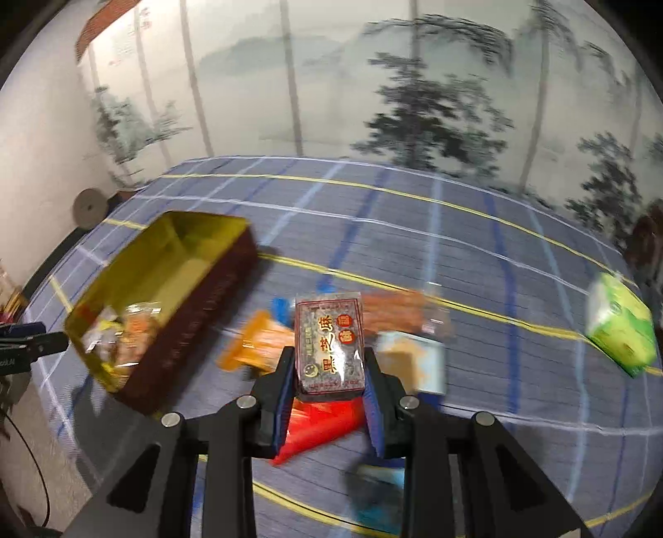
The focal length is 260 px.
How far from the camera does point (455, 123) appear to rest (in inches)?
26.66

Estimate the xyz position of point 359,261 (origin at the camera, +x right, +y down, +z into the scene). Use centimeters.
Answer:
(3.7, -2.8, 28.5)

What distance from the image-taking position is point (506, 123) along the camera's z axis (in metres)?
0.60

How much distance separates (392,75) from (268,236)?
2.551 feet

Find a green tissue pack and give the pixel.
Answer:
[621, 327]

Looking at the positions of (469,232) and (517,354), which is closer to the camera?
(517,354)

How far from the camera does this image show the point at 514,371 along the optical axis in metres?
0.18

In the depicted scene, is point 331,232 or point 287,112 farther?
point 287,112

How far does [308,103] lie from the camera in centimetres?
83.3

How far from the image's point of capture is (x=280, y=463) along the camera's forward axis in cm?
14.8

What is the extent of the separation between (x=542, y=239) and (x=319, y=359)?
43.3cm

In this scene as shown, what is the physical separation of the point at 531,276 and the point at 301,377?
0.32 m

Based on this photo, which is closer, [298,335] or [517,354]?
[298,335]

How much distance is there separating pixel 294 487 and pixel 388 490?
0.216 ft

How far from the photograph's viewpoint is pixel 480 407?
16.3 centimetres

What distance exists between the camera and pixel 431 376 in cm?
17.2

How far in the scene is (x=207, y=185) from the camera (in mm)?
484

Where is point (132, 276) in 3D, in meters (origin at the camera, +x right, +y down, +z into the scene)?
(-0.275, -0.014, 0.286)
